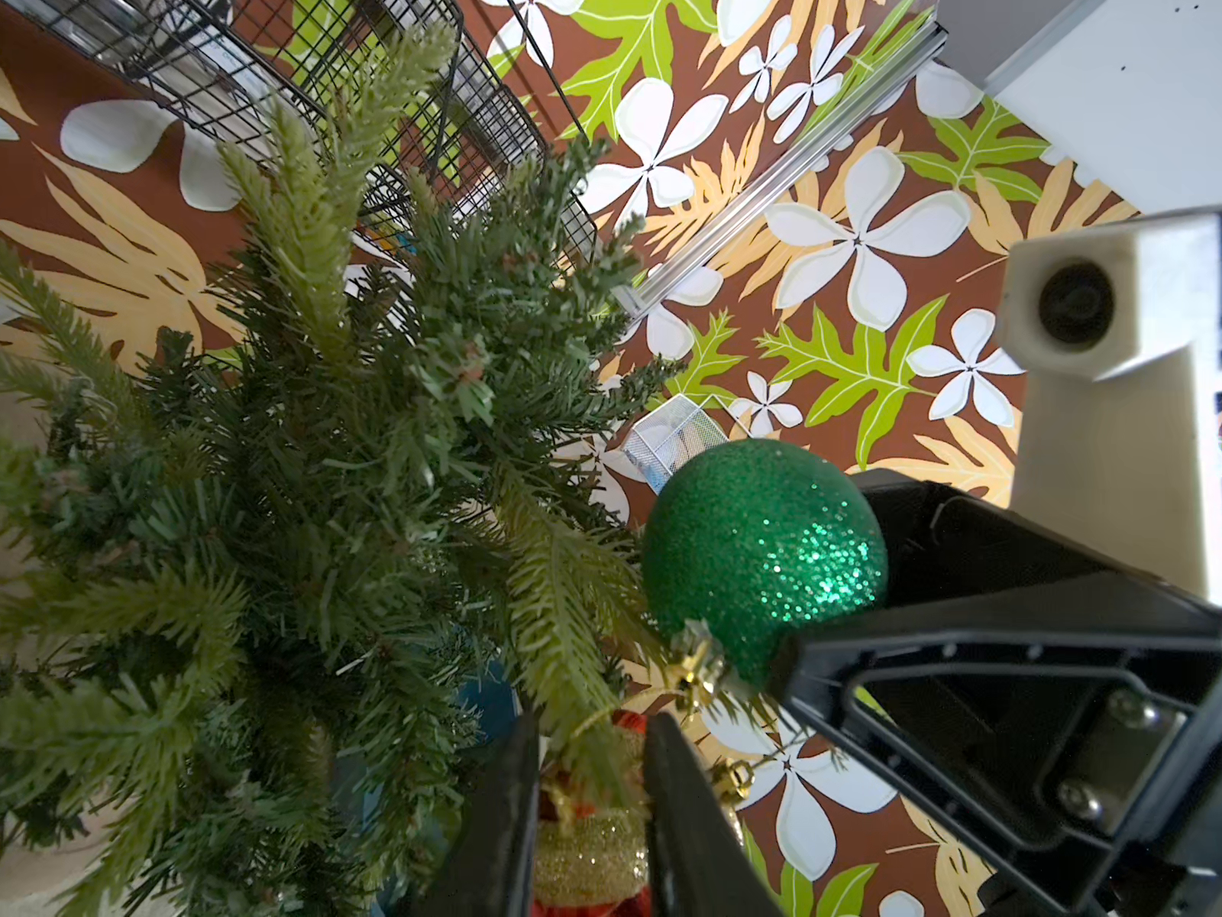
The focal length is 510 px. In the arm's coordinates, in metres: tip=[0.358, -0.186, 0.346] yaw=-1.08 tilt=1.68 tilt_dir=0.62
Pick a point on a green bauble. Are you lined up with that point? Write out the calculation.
Green bauble: at (765, 545)
Going straight down, the gripper lands at: (592, 743)
Error right in the picture ≈ 0.003 m
Error up in the picture ≈ 0.020 m
Picture right, in the arm's axes = (cos(yaw), sin(yaw)) = (cos(-1.08), sin(-1.08)) = (0.471, -0.882)
Picture up, in the arm's axes = (-sin(yaw), cos(yaw)) = (0.882, 0.471)
Move = error right × picture right + error up × picture up = 0.003 × (0.471, -0.882) + 0.020 × (0.882, 0.471) = (0.019, 0.007) m
Goal = tip + move = (0.358, -0.186) + (0.019, 0.007) = (0.377, -0.179) m
Length of the move = √(0.019² + 0.007²) = 0.02025 m
Lined up (within 0.02 m)? 0.02025 ≥ 0.02, so no
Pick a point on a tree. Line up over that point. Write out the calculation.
Tree: at (307, 523)
Going straight down, the gripper lands at: (592, 743)
Error right in the picture ≈ -0.065 m
Error up in the picture ≈ 0.057 m
Picture right, in the arm's axes = (cos(yaw), sin(yaw)) = (cos(-1.08), sin(-1.08)) = (0.471, -0.882)
Picture up, in the arm's axes = (-sin(yaw), cos(yaw)) = (0.882, 0.471)
Move = error right × picture right + error up × picture up = -0.065 × (0.471, -0.882) + 0.057 × (0.882, 0.471) = (0.020, 0.084) m
Goal = tip + move = (0.358, -0.186) + (0.020, 0.084) = (0.378, -0.102) m
Length of the move = √(0.020² + 0.084²) = 0.086 m
Lined up already (within 0.02 m)? 0.086 ≥ 0.02, so no
